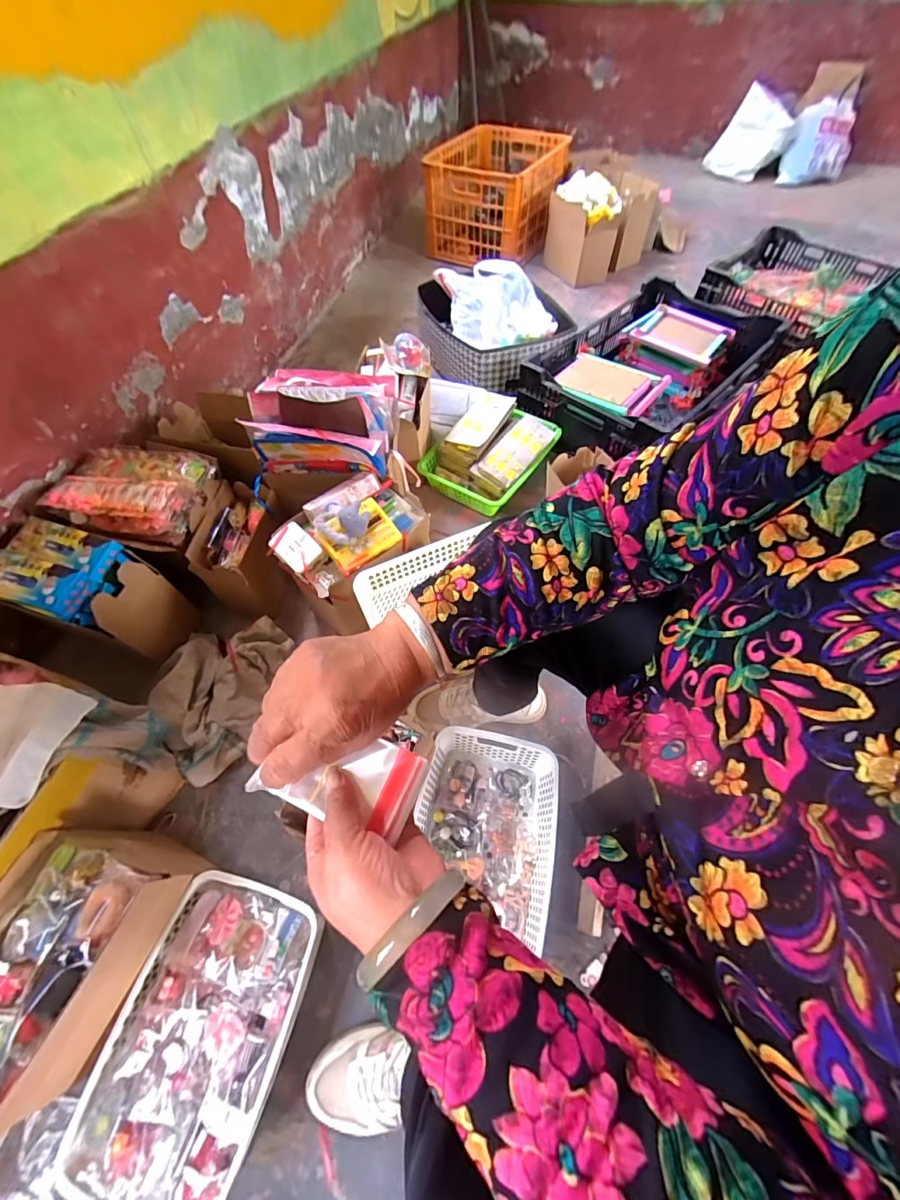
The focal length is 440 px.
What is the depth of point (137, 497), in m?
0.782
